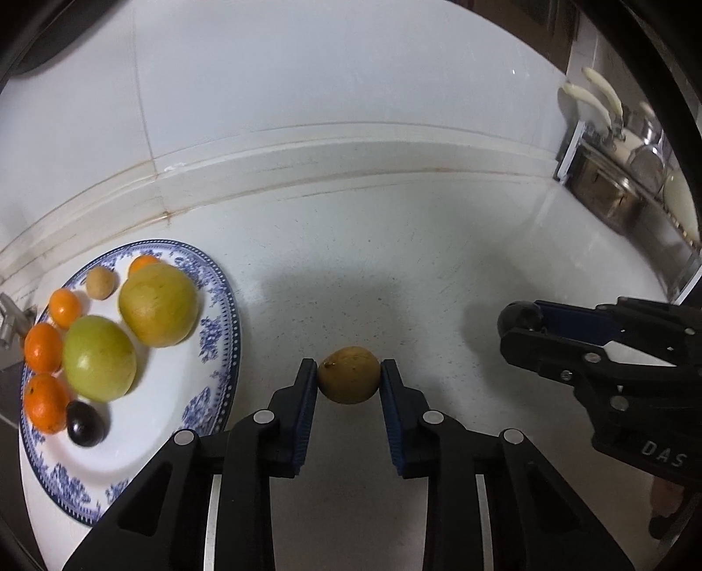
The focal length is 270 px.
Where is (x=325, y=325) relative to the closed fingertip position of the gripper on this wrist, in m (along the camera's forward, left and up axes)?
(0.028, 0.013, 0.019)

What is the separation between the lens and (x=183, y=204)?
0.225 m

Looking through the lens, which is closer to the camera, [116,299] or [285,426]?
[285,426]

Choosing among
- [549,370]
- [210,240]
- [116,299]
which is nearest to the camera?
[549,370]

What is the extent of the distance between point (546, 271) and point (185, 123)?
0.375m

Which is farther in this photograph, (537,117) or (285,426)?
(537,117)

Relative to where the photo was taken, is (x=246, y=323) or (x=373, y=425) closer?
(x=373, y=425)

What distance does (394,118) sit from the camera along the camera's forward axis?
0.852 ft

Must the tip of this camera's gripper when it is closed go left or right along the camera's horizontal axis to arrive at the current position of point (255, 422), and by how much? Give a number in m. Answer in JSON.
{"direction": "left", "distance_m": 0.028}

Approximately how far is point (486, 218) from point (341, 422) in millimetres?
256

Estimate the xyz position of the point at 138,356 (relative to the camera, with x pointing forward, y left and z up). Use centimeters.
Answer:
(12.7, 12.9, -3.6)

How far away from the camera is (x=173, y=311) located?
0.118 meters

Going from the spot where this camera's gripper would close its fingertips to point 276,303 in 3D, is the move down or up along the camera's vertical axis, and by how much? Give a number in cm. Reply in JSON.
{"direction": "up", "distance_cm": 3.1}

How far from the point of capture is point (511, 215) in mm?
275

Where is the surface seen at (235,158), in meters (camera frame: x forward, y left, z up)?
(0.219, 0.108, 0.134)

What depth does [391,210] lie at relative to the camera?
9.68 inches

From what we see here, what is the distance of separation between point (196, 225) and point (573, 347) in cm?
28.3

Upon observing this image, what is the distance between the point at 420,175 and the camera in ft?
1.003

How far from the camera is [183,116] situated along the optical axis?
0.561 ft

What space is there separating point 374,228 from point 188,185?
187 millimetres

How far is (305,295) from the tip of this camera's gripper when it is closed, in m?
0.062

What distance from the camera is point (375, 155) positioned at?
0.276m

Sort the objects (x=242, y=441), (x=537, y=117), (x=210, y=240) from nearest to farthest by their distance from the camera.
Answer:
(x=242, y=441) < (x=210, y=240) < (x=537, y=117)

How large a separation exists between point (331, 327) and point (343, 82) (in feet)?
0.785

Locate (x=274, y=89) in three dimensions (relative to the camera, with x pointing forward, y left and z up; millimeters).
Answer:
(190, 69, 196)

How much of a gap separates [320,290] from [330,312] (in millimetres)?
19

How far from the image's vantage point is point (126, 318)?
10.7 cm
